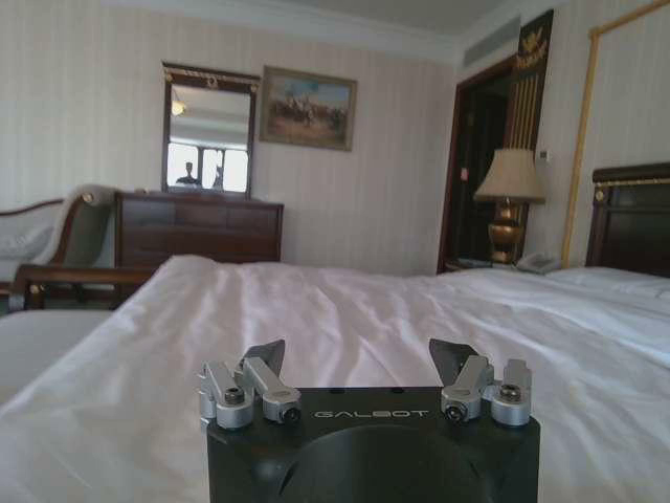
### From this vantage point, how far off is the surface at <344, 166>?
~3.65 m.

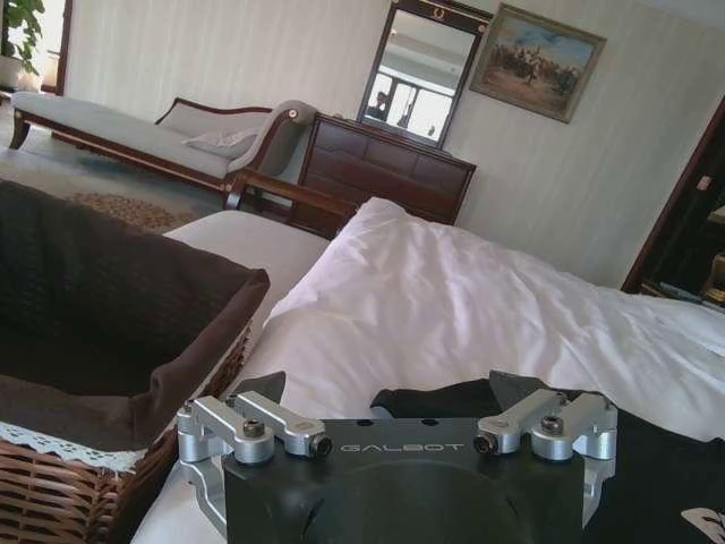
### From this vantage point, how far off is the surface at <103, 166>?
~3.34 m.

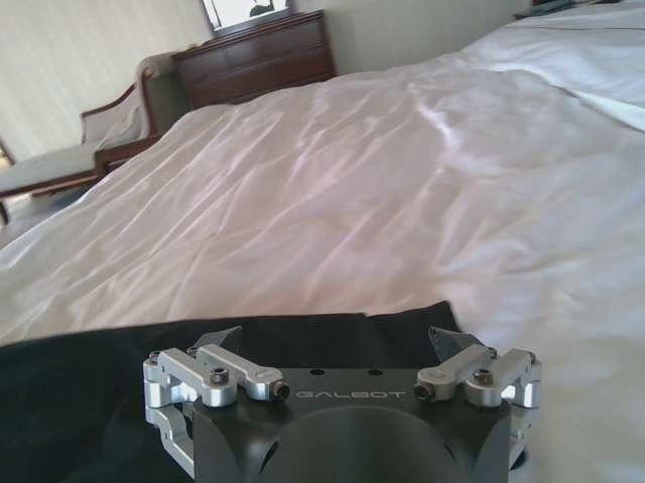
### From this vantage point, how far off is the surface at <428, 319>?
~0.32 m.

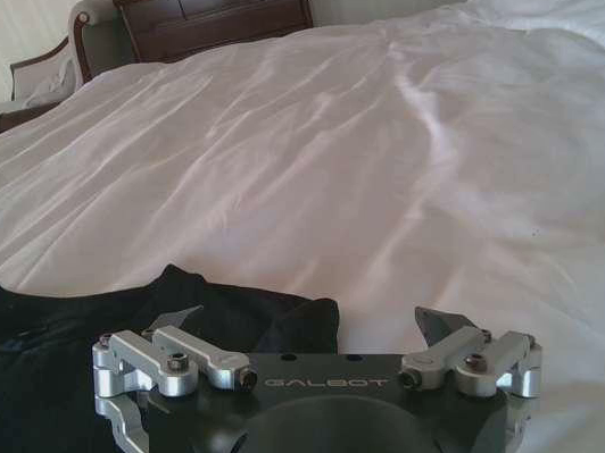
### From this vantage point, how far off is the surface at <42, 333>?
~0.30 m.

